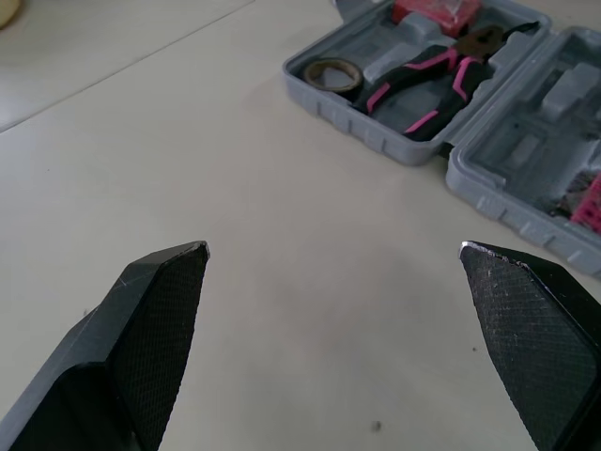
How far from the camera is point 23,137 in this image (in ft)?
0.768

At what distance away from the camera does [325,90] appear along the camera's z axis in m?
0.241

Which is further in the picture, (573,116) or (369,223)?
(573,116)

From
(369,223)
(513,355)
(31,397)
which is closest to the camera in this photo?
(31,397)

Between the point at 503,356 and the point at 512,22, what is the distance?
12.80 inches

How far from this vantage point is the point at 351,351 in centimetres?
16.4

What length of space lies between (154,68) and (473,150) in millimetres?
231

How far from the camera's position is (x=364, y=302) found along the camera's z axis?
17.6 centimetres

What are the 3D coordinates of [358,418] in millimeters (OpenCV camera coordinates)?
(23, 78, 149)

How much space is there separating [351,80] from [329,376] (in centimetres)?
19.4

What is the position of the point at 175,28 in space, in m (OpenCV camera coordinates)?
(-0.106, -0.164, 0.306)

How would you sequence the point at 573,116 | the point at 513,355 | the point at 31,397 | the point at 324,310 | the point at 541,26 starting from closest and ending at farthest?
the point at 31,397 < the point at 513,355 < the point at 324,310 < the point at 573,116 < the point at 541,26

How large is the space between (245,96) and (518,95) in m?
0.182

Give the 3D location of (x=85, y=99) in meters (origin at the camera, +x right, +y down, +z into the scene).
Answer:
(-0.150, -0.088, 0.255)

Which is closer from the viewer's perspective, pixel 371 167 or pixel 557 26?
pixel 371 167

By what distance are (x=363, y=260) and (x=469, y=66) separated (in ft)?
0.555

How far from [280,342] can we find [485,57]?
255 mm

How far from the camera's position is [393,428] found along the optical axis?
0.481ft

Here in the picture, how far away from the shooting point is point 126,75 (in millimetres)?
269

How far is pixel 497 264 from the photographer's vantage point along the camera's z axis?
0.085 meters

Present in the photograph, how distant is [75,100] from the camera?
0.255 metres

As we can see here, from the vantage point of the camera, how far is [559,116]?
24.0cm

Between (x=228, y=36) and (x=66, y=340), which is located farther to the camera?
(x=228, y=36)
